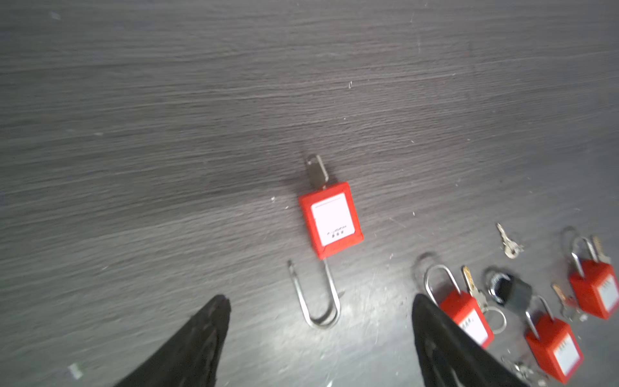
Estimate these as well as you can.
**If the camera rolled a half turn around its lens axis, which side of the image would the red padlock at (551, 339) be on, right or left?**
left

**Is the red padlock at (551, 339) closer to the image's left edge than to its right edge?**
no

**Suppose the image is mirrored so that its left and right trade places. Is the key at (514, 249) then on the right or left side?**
left

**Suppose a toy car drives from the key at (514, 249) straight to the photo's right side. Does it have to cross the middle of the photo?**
no

